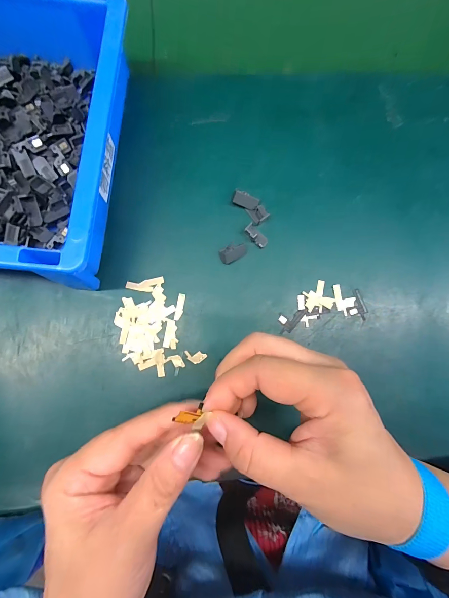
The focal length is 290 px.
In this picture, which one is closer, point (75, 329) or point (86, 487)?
point (86, 487)

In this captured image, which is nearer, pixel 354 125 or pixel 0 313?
pixel 0 313

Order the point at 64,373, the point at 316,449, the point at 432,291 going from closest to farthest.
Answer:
1. the point at 316,449
2. the point at 64,373
3. the point at 432,291

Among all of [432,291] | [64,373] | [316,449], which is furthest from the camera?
[432,291]

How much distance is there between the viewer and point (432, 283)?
255mm

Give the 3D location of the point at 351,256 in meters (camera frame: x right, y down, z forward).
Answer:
(0.109, -0.036, 0.251)

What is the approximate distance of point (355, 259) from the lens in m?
0.251

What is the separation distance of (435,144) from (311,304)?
19.3 centimetres

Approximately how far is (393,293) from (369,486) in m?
0.175

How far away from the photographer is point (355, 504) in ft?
0.402

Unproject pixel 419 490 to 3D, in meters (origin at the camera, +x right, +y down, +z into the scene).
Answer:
(0.089, 0.088, 0.134)

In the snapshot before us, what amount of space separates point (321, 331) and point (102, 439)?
178mm

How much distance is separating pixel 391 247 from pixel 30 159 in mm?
302

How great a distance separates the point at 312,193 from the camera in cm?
25.5

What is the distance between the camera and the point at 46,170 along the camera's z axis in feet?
0.745

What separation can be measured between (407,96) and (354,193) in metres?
0.113

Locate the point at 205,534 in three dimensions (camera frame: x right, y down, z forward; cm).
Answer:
(-1.8, 22.0, 27.4)

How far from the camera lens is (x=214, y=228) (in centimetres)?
24.9

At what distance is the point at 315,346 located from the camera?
243 mm

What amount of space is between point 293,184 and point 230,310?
12.2 cm

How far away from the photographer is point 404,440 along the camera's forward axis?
0.765ft

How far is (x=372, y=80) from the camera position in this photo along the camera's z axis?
280 millimetres

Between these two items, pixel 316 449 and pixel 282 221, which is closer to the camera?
pixel 316 449
